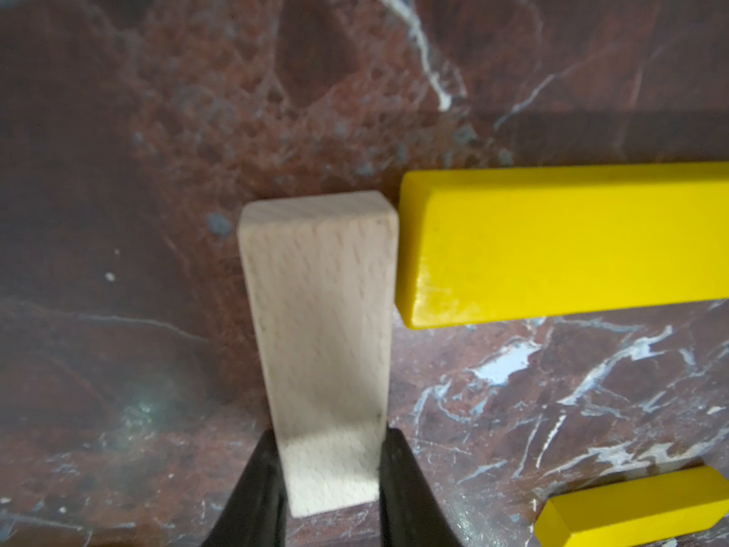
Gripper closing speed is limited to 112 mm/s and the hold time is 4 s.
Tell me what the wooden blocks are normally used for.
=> They are normally used for stacking or building as a toy or game.
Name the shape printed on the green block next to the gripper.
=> There's no green block.
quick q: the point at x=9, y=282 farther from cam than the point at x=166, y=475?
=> No
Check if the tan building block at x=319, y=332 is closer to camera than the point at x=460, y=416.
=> Yes
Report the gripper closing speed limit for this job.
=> The gripper closing speed is limited to 112 mm/s.
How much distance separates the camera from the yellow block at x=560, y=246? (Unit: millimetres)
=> 67
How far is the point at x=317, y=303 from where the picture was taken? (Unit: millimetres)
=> 60
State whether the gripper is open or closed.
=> The gripper is partly open, with its dark fingers on either side of a block.
